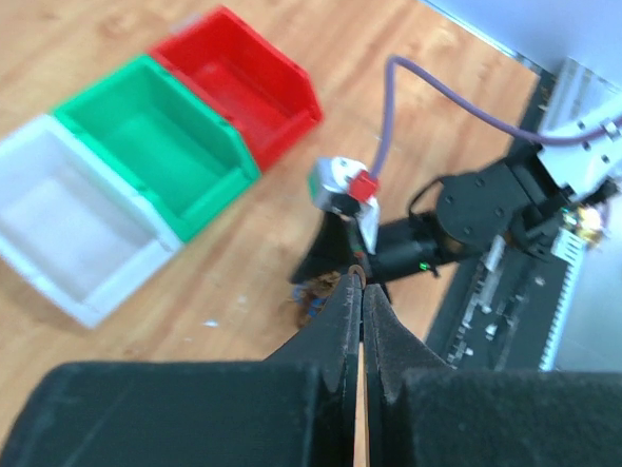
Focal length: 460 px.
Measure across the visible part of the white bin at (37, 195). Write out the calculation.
True size ≈ 12.3 cm
Edge pixels: (11, 265), (103, 162)
Apparent size = √((103 - 11)² + (265 - 162)²) = 138 px
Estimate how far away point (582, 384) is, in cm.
3.4
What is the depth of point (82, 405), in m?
0.032
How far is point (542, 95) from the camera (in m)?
0.781
